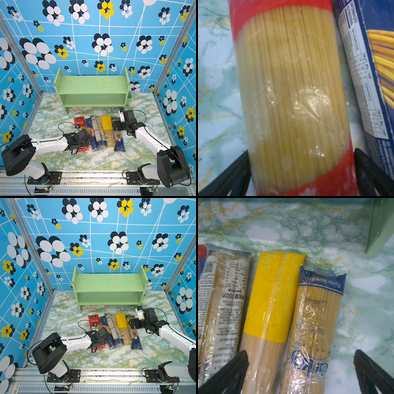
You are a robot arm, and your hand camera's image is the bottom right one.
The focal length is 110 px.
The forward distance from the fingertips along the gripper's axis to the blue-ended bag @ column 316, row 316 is 63 mm.
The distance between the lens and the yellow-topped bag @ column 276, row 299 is 174 mm.
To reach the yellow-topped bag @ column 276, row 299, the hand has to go left.
